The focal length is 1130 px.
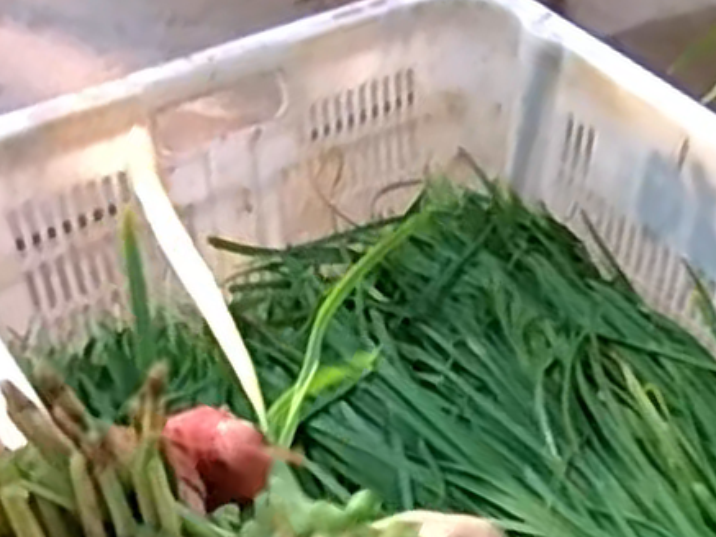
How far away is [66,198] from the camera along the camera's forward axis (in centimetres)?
75.3

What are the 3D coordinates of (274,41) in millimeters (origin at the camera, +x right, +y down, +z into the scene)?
(-58, -159, 786)

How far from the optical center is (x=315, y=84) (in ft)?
2.659

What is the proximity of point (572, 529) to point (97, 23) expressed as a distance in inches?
38.70

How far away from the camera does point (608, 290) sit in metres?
0.808

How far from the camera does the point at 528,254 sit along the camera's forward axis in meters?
0.815

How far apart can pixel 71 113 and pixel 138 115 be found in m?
0.046

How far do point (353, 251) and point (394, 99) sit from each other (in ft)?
0.395

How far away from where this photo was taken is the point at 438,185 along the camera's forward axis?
2.833 ft

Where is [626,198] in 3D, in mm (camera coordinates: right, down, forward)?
(186, -48, 774)

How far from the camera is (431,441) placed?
71.0 centimetres

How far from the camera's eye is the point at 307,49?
2.621ft

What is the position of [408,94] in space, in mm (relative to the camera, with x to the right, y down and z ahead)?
(39, -134, 862)

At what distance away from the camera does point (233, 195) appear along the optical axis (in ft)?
2.715

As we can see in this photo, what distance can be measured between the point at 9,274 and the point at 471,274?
31.6 cm

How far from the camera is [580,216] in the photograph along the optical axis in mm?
835
